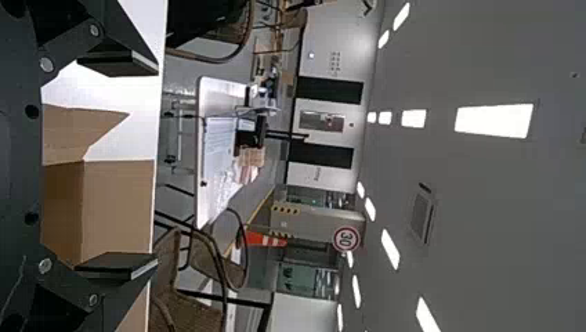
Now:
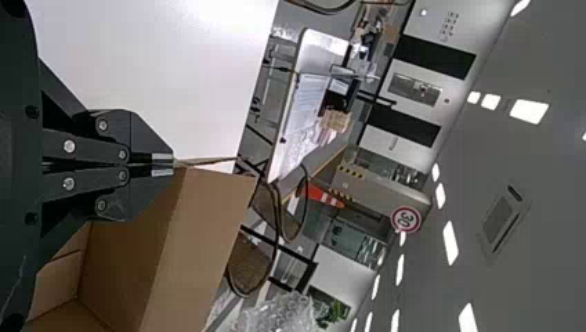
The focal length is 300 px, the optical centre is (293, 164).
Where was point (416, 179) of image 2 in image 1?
[347, 200]
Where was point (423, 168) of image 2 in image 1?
[349, 188]
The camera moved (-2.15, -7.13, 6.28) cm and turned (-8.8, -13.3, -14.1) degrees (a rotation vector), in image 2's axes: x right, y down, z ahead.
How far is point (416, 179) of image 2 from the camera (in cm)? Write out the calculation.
In image 1: (347, 200)
Lens distortion: small
With the camera's turn undone = (347, 200) rotated by (8.8, 13.3, 14.1) degrees = (416, 177)
Parallax in y = 177 - 179 = -2 px, too small to triangulate
Depth: about 876.4 cm
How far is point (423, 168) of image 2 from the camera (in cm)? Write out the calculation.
In image 1: (349, 188)
Lens distortion: small
With the camera's turn undone = (349, 188) rotated by (8.8, 13.3, 14.1) degrees = (422, 165)
Parallax in y = 165 - 168 = -3 px, too small to triangulate
Depth: about 867.2 cm
